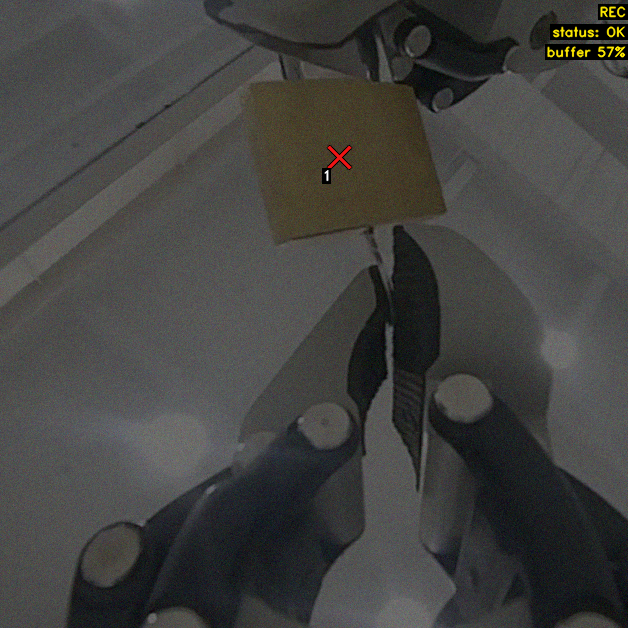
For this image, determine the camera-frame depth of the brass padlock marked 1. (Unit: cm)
13.8

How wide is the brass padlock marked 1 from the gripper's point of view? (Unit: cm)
4.5

